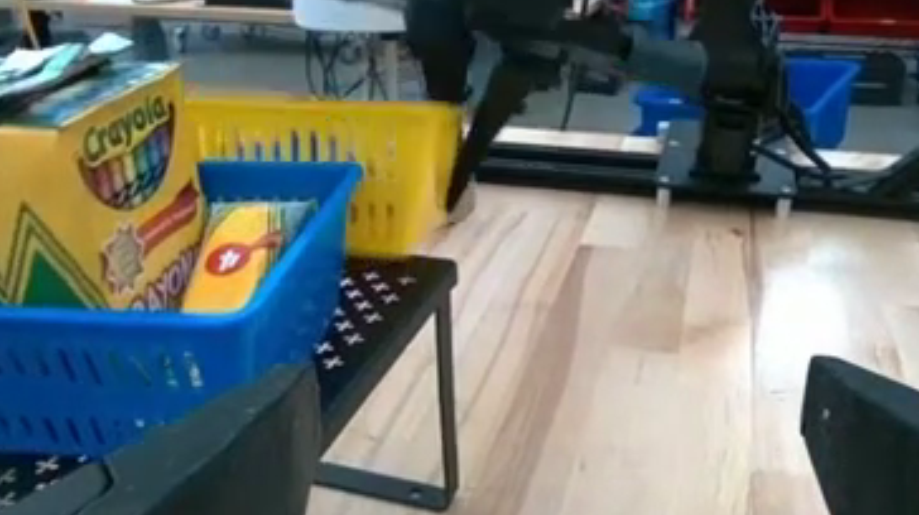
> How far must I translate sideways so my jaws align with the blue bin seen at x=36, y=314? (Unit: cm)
13.0 cm left
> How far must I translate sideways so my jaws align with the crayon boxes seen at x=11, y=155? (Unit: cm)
13.6 cm left
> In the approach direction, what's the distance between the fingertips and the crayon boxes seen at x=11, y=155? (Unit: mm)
Approximately 110 mm
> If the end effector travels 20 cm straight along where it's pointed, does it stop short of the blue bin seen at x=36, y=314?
No
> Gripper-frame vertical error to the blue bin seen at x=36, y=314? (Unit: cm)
3.0 cm down
